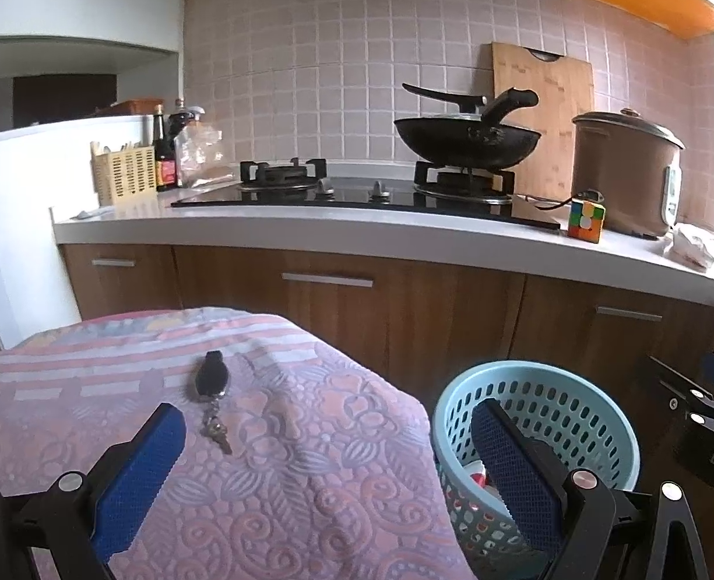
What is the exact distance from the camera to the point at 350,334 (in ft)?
1.929

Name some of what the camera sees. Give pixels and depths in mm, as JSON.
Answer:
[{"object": "black key fob", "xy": [211, 376], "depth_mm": 333}, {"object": "pink patterned cloth", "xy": [225, 474], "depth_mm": 239}]

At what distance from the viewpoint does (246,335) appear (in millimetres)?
412

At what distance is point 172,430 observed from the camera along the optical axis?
92mm

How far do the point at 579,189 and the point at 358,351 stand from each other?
581 mm

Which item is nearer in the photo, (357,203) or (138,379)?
(138,379)

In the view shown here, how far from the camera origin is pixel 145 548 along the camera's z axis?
164mm

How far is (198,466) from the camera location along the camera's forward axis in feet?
0.794

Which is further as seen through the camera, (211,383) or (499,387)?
(499,387)

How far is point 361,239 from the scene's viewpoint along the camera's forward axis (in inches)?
19.89

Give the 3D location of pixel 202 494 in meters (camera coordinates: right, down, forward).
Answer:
(-0.113, 0.152, 0.219)

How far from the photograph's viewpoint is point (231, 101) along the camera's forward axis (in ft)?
3.346

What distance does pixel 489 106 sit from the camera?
46.4cm

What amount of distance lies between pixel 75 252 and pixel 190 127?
1.772 feet

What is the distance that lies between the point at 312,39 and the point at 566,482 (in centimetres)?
117.3

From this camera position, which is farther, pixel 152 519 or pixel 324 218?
pixel 324 218

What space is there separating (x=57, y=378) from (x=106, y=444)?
0.465 feet

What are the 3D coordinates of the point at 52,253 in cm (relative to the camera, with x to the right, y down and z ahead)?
(-73.1, -10.0, 63.4)
